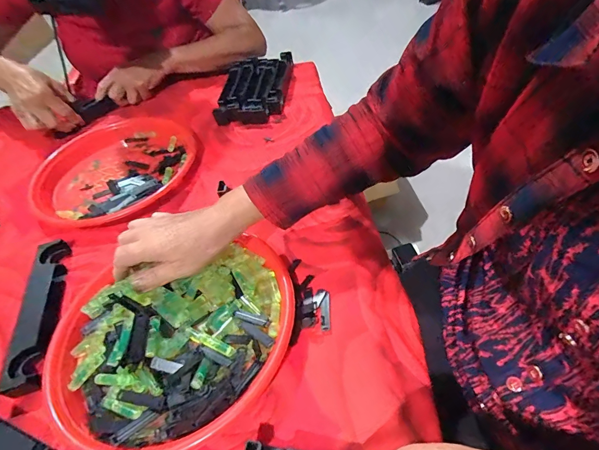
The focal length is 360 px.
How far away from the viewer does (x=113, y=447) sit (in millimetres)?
327

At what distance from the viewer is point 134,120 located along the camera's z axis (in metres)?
0.685

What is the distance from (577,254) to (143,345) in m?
0.387

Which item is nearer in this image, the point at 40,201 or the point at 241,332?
the point at 241,332

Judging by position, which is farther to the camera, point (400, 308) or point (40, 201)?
point (40, 201)

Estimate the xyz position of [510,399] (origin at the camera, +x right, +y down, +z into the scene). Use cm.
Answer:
(17.7, 14.5, 28.7)

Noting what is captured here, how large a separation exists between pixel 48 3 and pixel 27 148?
0.262m

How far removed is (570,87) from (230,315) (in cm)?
35.3

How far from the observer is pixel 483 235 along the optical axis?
0.947 feet

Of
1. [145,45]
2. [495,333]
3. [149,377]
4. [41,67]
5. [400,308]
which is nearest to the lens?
[495,333]

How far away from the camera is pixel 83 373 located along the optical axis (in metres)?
0.384

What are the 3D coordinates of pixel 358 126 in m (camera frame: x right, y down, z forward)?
(0.065, -0.108, 0.380)

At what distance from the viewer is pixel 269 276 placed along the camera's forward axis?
0.417m

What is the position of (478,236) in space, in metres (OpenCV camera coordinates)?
(0.156, 0.010, 0.297)

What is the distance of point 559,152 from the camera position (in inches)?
7.70

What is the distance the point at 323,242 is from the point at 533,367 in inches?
10.29

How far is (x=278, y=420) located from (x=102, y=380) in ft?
0.584

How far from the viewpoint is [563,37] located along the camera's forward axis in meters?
0.171

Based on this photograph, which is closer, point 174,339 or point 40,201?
point 174,339

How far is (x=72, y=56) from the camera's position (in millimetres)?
799

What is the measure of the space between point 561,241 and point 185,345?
34.9 centimetres

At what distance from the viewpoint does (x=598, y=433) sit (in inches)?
9.31

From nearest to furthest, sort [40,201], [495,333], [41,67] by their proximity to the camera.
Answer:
[495,333] → [40,201] → [41,67]
